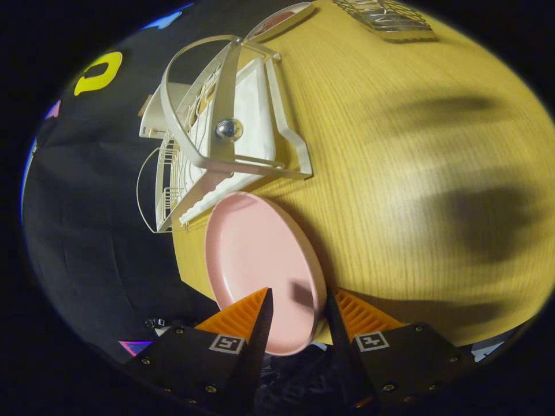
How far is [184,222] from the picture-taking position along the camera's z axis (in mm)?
411

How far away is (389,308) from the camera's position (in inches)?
3.71

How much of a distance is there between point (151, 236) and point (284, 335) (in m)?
0.954

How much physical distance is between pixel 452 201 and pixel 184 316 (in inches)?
47.83

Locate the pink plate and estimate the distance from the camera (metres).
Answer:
(260, 260), 0.194 metres

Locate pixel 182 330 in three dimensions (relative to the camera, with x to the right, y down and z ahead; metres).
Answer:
(-0.051, 0.069, 0.067)

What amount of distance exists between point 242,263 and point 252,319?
5.28 inches

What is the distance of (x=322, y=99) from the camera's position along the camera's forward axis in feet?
0.466

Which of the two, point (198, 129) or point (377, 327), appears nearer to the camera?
point (377, 327)

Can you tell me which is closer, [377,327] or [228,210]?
[377,327]

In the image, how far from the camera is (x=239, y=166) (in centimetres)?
11.0

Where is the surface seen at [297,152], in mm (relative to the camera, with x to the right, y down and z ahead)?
(17, -57, 162)

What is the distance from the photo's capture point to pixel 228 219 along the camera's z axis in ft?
0.763

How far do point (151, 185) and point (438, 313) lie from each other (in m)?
1.151

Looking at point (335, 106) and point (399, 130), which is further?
point (335, 106)

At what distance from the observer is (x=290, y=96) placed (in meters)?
0.174

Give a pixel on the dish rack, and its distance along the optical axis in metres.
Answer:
(219, 132), 0.099 metres

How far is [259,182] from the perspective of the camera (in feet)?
0.674

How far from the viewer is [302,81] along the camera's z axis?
16.2 centimetres
